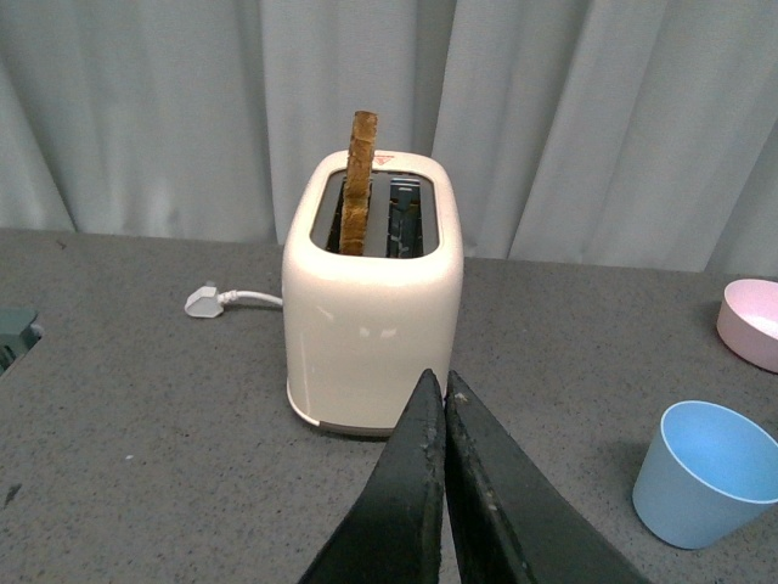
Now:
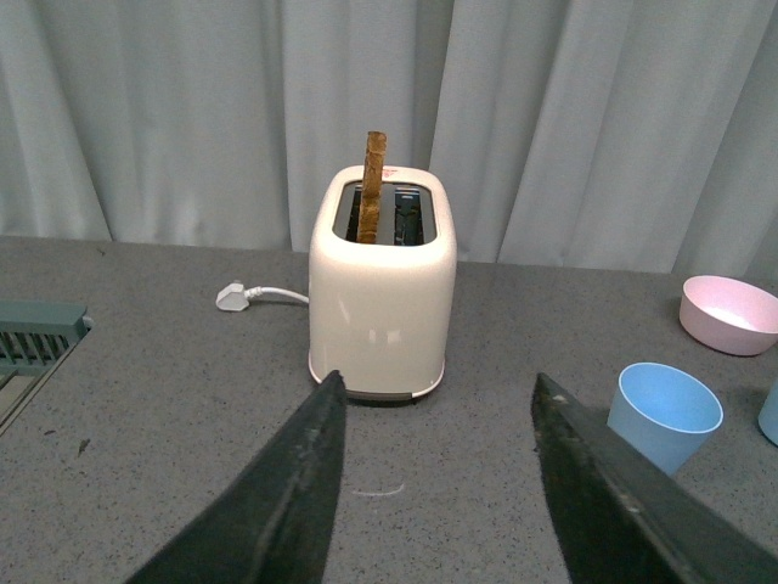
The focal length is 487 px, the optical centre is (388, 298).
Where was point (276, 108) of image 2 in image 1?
[255, 81]
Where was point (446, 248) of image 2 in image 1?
[450, 260]
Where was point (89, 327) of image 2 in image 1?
[39, 337]
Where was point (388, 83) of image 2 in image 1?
[385, 51]
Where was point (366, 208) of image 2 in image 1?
[350, 210]
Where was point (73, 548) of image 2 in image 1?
out of view
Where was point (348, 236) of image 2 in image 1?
[329, 244]
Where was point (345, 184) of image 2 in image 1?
[331, 174]
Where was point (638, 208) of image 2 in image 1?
[671, 200]
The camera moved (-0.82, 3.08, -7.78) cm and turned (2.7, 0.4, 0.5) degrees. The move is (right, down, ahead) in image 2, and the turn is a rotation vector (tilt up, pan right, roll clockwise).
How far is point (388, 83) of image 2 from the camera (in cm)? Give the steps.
Match in image 1: (385, 51)
Lens distortion: small
Corrected for the turn = (385, 51) rotated by (-2.7, -0.4, -0.5) degrees = (380, 79)
Shift in x = 380 - 388 = -8 px, too small to triangulate
Estimated depth ≈ 58.4 cm
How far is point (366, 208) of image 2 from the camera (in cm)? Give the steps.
Match in image 1: (350, 210)
Lens distortion: small
Corrected for the turn = (350, 210) rotated by (-2.7, -0.4, -0.5) degrees = (346, 234)
Shift in y = 234 - 208 = 26 px
Pixels from centre = 234 - 298 = -64 px
Depth = (focal length · move down - pixels from centre · move ahead) / shift = (487 · 3.08 - (-64) · (-7.78)) / 26 = (1499.96 - 497.92) / 26 = 1002.04 / 26 = 38.5 cm
